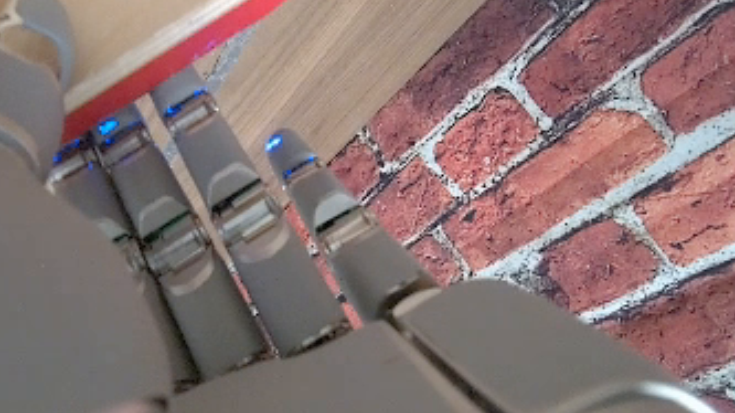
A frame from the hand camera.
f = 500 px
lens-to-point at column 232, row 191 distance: 12 centimetres
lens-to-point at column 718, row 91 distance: 44 centimetres
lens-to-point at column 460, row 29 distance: 52 centimetres
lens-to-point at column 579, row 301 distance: 51 centimetres
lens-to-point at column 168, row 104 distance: 13 centimetres
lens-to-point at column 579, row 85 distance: 48 centimetres
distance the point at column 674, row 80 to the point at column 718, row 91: 3 centimetres
